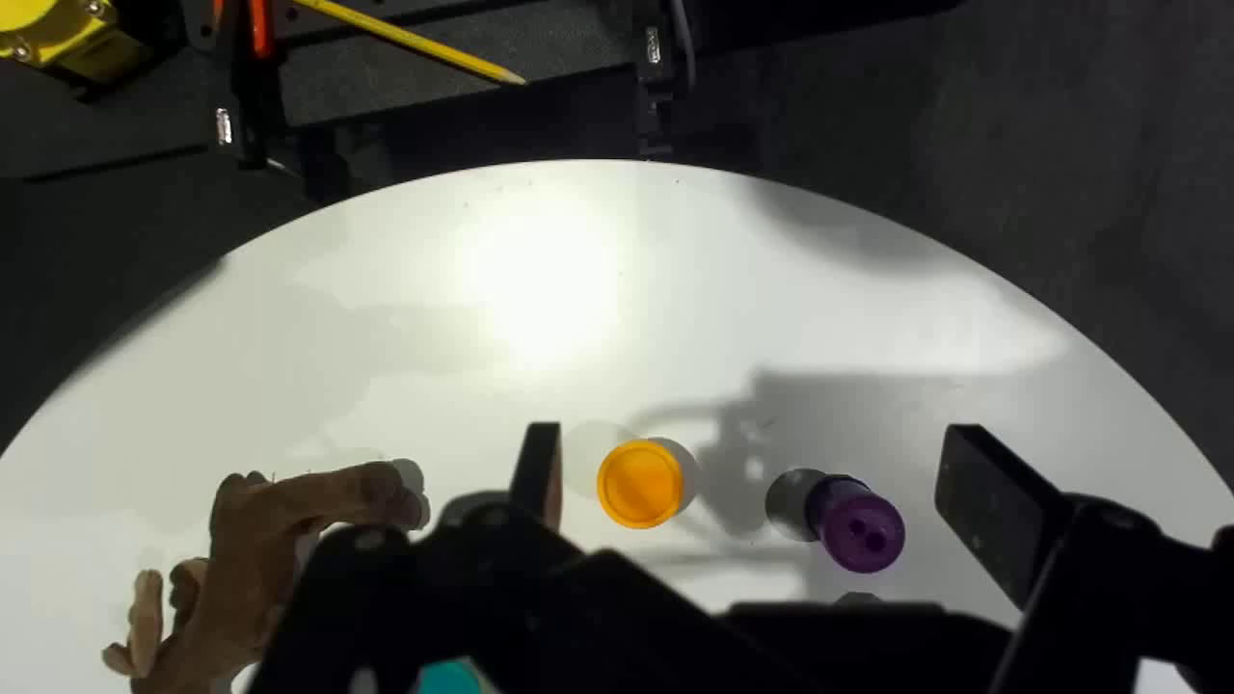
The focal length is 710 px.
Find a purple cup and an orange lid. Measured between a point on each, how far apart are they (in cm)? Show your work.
Purple cup: at (858, 530), depth ≈ 40.2 cm
Orange lid: at (640, 483), depth ≈ 40.1 cm
Difference across the image ≈ 12.7 cm
Depth difference = 40.2 − 40.1 = 0.1 cm
Total distance = √(difference across the image² + depth difference²) = √(12.7² + 0.1²) = 12.7 cm
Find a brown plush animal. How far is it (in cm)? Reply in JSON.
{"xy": [246, 568], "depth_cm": 42.5}
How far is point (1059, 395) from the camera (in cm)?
44.4
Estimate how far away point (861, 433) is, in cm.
45.3
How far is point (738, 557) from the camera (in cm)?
46.3
